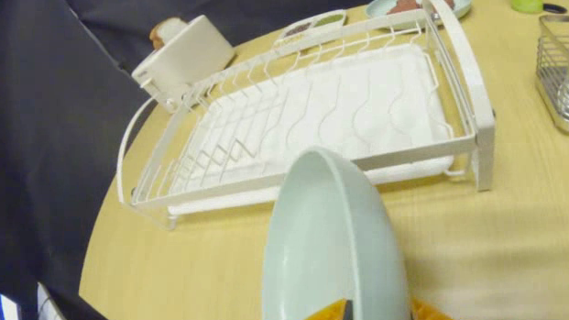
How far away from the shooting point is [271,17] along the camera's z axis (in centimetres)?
73.9

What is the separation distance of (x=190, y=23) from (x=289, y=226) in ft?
1.935

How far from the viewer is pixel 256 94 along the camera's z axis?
1.528 feet

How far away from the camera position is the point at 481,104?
151 mm

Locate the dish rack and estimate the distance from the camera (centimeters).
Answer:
(326, 106), 35.3 centimeters

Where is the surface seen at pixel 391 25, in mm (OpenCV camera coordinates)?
(122, -205, 329)

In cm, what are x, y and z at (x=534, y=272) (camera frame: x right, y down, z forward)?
(17.1, 9.2, 13.7)

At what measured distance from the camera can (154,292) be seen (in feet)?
1.134

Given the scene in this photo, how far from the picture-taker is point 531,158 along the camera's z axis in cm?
19.2

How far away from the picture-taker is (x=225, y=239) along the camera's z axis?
326 millimetres

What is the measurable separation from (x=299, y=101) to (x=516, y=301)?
1.163ft

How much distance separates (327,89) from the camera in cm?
37.8

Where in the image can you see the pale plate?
[333,262]

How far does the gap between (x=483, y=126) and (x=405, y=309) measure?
13.5 centimetres

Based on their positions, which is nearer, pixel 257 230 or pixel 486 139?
pixel 486 139

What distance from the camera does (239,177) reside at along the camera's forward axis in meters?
0.354

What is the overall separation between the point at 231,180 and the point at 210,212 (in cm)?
5.5

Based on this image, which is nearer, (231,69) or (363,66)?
(363,66)

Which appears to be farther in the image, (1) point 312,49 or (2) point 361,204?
(1) point 312,49
